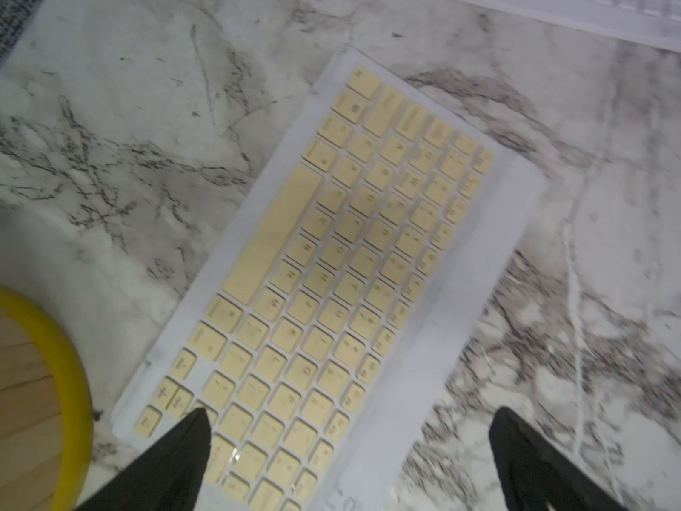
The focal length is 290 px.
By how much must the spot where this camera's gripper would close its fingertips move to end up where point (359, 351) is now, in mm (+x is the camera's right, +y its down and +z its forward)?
(9, 0, 69)

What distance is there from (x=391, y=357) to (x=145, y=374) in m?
0.14

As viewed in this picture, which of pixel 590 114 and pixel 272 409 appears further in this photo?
pixel 590 114

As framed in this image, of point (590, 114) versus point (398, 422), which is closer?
point (398, 422)

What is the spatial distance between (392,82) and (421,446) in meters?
0.20

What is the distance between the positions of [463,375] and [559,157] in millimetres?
141

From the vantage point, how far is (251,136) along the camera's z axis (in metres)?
0.17

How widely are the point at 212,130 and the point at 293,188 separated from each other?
60 millimetres

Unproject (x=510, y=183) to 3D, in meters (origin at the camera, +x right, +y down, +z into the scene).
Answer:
(0.106, -0.042, 0.176)

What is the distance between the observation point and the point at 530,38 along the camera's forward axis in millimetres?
186

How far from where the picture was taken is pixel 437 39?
184mm

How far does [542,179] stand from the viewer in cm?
17.7

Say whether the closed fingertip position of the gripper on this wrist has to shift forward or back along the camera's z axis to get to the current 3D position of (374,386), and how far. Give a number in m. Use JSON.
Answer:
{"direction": "forward", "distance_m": 0.068}

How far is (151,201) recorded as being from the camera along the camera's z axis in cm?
16.9

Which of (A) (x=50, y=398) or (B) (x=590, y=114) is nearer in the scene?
(A) (x=50, y=398)

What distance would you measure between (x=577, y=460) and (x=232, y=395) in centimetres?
20.2

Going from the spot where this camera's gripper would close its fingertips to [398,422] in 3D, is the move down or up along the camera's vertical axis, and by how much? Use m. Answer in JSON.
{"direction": "down", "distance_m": 0.037}

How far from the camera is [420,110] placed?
0.586ft

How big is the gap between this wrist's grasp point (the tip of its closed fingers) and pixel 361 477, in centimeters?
9.0

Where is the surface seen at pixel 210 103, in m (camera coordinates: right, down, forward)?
(-0.078, -0.086, 0.176)

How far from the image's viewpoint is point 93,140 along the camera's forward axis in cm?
17.2

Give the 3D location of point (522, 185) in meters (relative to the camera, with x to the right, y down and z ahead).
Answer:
(0.113, -0.041, 0.176)

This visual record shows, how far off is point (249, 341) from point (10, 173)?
16.6 centimetres

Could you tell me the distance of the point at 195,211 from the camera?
0.555 feet

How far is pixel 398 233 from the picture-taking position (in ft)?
0.56
